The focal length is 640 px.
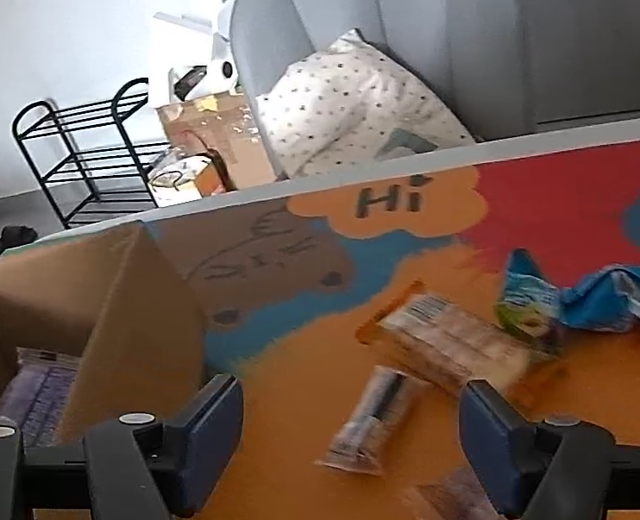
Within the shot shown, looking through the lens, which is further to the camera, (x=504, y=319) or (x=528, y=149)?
(x=528, y=149)

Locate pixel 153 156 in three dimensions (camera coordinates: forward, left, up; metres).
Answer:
(2.063, 0.553, 0.339)

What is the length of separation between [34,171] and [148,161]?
0.581 m

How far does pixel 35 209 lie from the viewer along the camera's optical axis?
2.635 metres

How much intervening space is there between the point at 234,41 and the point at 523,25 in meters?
0.455

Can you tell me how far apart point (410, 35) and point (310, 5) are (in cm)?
17.0

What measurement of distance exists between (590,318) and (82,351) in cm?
30.2

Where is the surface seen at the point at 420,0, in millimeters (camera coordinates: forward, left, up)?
(946, -156, 407)

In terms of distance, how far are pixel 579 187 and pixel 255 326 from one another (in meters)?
0.234

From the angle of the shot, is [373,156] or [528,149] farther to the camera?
[373,156]

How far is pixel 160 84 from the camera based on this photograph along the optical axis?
1.845m

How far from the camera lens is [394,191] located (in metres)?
0.482

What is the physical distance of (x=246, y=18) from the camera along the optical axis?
3.234ft

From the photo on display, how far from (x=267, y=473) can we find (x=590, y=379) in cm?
16.3

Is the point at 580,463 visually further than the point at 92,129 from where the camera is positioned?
No

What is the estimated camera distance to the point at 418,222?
1.443 ft

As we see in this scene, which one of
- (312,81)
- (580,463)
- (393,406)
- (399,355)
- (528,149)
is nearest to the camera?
(580,463)

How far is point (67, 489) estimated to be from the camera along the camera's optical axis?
0.087 m

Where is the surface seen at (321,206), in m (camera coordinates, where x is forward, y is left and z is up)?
(0.500, -0.001, 0.042)

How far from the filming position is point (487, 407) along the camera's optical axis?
0.369 feet

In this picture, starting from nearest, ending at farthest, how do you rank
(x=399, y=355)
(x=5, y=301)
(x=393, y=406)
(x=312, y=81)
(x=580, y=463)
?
(x=580, y=463) < (x=393, y=406) < (x=399, y=355) < (x=5, y=301) < (x=312, y=81)

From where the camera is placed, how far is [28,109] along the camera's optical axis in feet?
7.459

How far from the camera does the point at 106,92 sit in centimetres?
225.5
